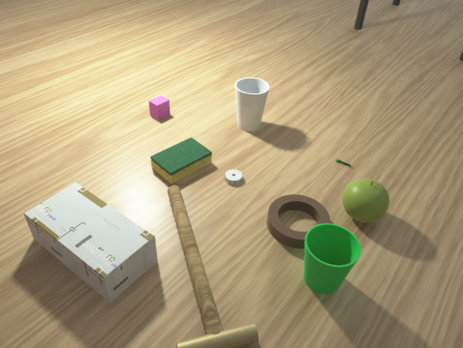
Operator: So how far away from us is the hammer at (x=204, y=289) in this picture? Roughly is fine.
Robot: 61 cm
Operator: How far would I have to move to get from the block at (x=159, y=107) to pixel (x=99, y=242) in a straight line? Roughly is fine.
Robot: 44 cm
Operator: In this picture, how far from the camera is pixel (x=445, y=31)? Roughly is fine.
Robot: 155 cm
